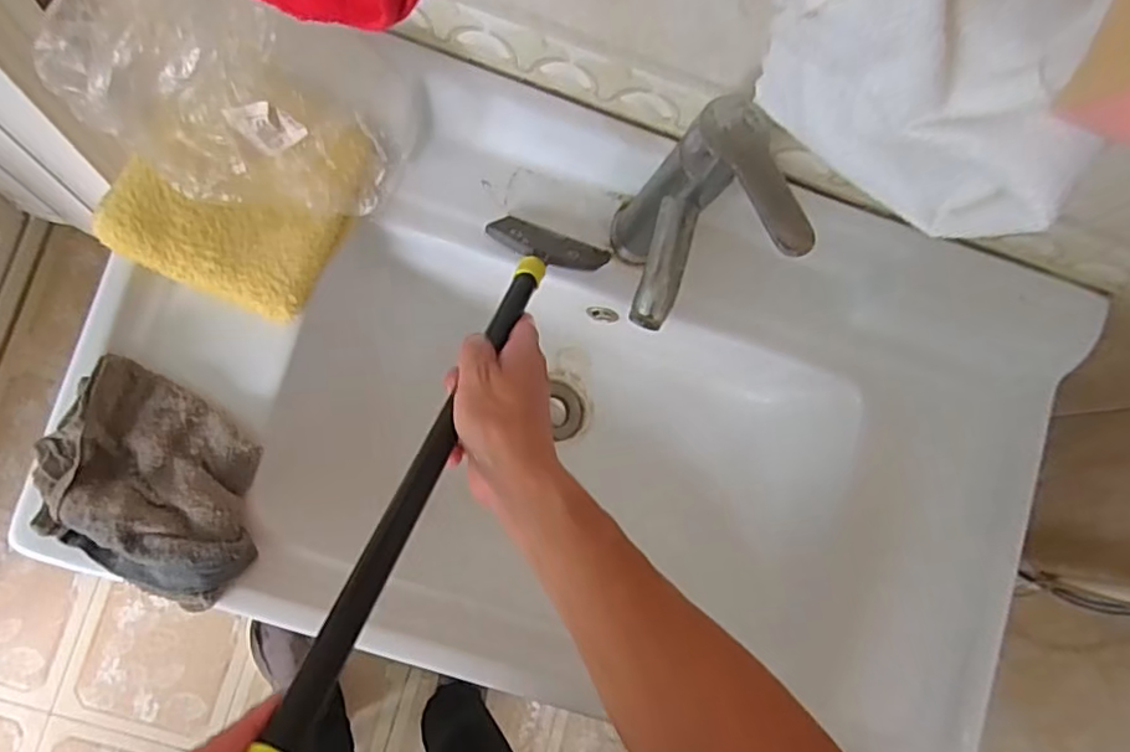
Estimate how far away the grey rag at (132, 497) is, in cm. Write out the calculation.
Edge pixels: (36, 442), (253, 562)
Real size ≈ 18.5 cm
Size in pixels = sqrt((253 - 36)^2 + (562 - 442)^2) = 248 px
Focal length ≈ 710 px
Depth = focal length * real size / size in pixels = 710 * 18.5 / 248 = 53.0 cm
